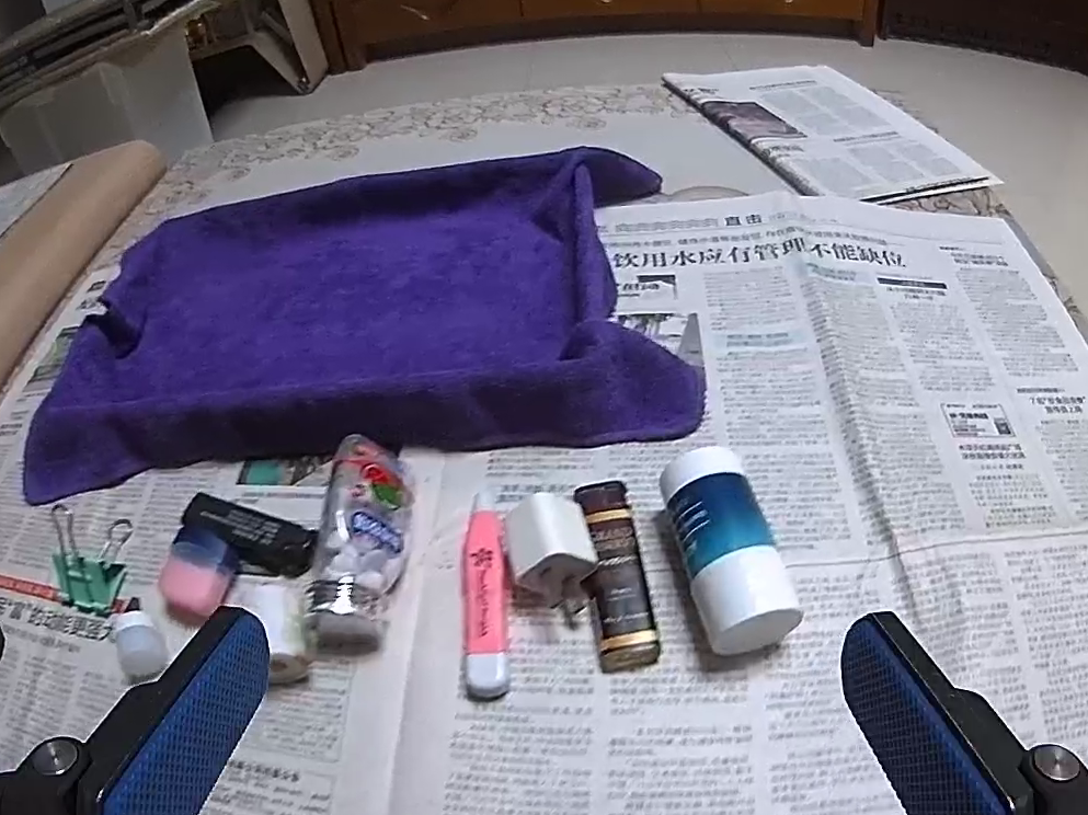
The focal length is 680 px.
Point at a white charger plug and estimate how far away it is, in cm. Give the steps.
Position in the image: (548, 539)
Edges: (510, 568), (592, 541)
Size in the image = √((592 − 510)² + (568 − 541)²) = 86 px
Physical size ≈ 3.2 cm
Depth = focal length × physical size ÷ size in the image = 680 × 3.2 ÷ 86 = 25.3 cm
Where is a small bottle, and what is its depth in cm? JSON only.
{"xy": [362, 539], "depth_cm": 25.1}
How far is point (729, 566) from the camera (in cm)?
22.5
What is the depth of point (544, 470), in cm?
30.3
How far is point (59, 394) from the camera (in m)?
0.328
